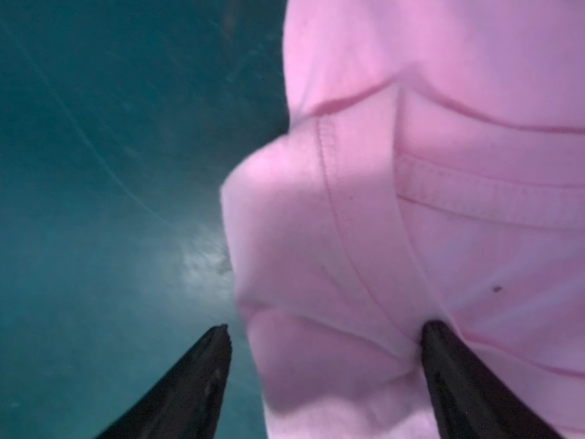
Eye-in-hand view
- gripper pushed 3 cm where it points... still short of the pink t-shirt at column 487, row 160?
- no
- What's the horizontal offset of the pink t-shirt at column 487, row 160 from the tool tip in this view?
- 5.4 cm to the right
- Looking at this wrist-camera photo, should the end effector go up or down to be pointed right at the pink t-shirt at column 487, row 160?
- up
